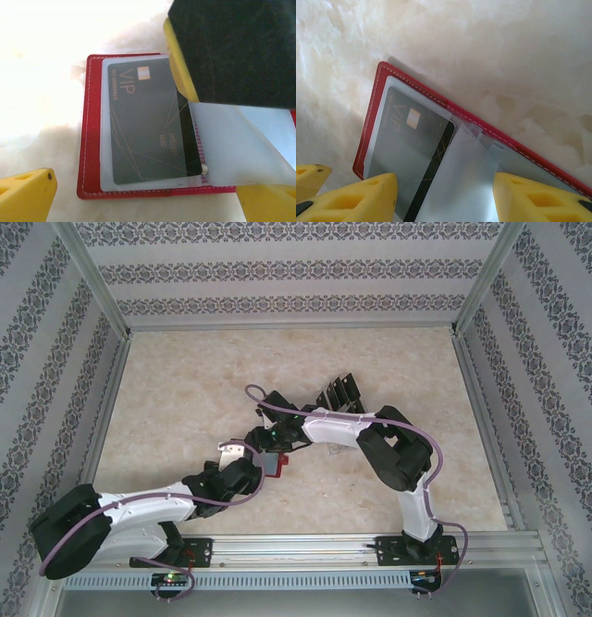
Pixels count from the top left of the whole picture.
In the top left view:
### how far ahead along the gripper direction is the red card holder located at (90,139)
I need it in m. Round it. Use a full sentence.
The forward offset of the red card holder located at (90,139) from the gripper's fingertips along the approach axis is 0.04 m.

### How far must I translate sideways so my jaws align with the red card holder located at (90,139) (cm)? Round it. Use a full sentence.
The side offset from the fingertips to the red card holder located at (90,139) works out to 4 cm to the left.

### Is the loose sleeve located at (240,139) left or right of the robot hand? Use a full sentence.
The loose sleeve located at (240,139) lies to the gripper's right.

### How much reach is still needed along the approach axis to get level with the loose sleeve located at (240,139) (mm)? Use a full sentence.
The approach depth from the fingertips to the loose sleeve located at (240,139) is about 5 mm.

